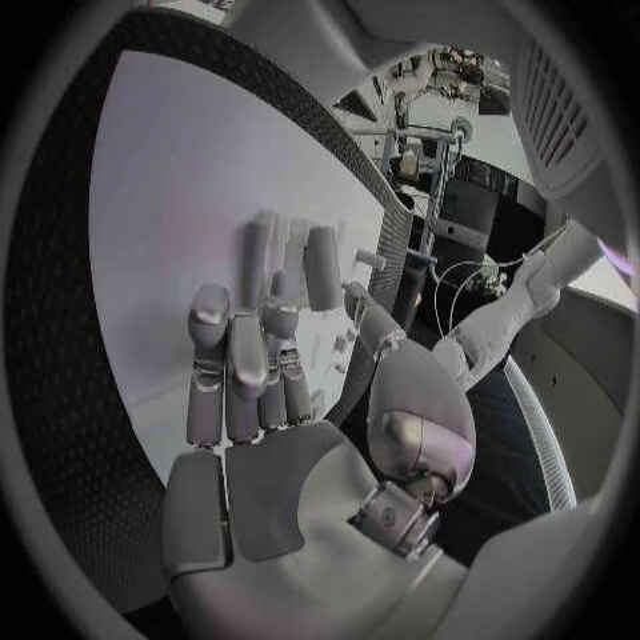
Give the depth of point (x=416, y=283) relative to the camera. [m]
1.113 metres or so.

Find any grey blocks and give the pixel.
(x=322, y=268)

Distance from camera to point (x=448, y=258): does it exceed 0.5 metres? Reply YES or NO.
YES

